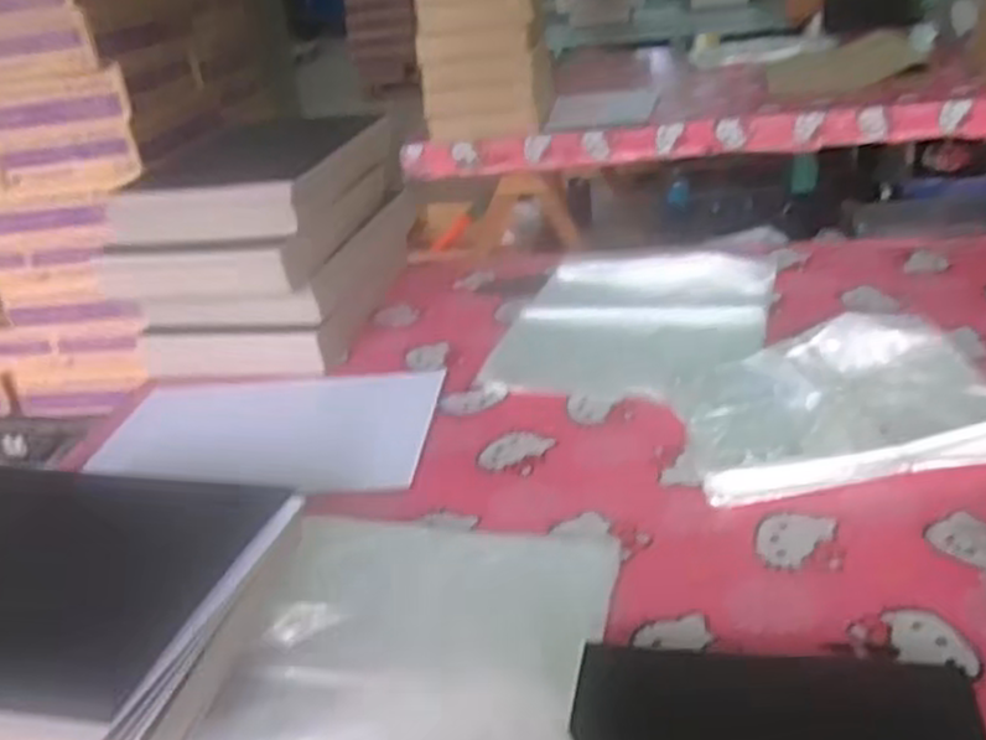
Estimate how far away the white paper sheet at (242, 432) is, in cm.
106.4
